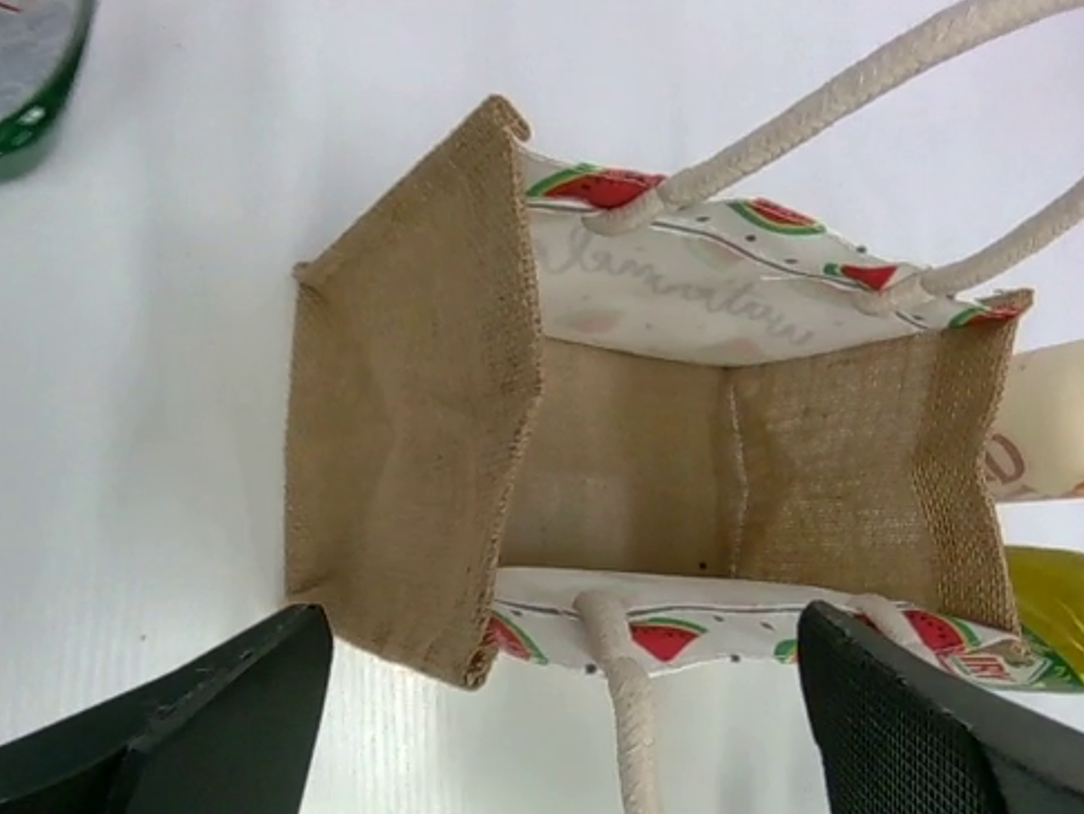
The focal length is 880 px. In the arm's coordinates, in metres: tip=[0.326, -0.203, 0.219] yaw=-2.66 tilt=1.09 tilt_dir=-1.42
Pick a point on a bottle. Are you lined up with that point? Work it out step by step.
Bottle: at (1082, 421)
Where the gripper would land if lowered vertically: (268, 625)
Gap right in the image ≈ 0.335 m
Gap up in the image ≈ 0.093 m
Image right, in the arm's axes = (cos(yaw), sin(yaw)) = (cos(-2.66), sin(-2.66)) = (-0.886, -0.463)
Image up, in the arm's axes = (-sin(yaw), cos(yaw)) = (0.463, -0.886)
Move = gap right × image right + gap up × image up = 0.335 × (-0.886, -0.463) + 0.093 × (0.463, -0.886) = (-0.254, -0.238) m
New position = tip + move = (0.326, -0.203) + (-0.254, -0.238) = (0.072, -0.441) m
Length of the move = √((-0.254)² + (-0.238)²) = 0.348 m
Lined up (within 0.02 m)? 0.348 ≥ 0.02, so no
